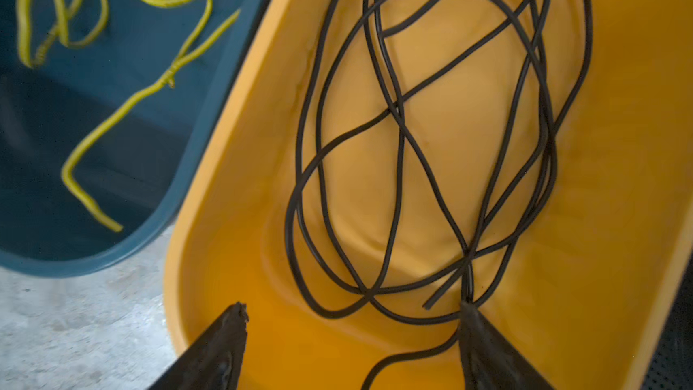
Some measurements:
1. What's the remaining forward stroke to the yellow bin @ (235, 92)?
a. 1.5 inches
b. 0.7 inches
a
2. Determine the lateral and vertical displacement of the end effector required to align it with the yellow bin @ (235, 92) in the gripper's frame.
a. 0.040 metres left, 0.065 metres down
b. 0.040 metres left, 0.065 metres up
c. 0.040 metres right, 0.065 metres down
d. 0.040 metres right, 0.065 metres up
b
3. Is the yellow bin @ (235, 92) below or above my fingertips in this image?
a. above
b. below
a
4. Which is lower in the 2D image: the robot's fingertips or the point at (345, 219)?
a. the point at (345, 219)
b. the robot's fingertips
b
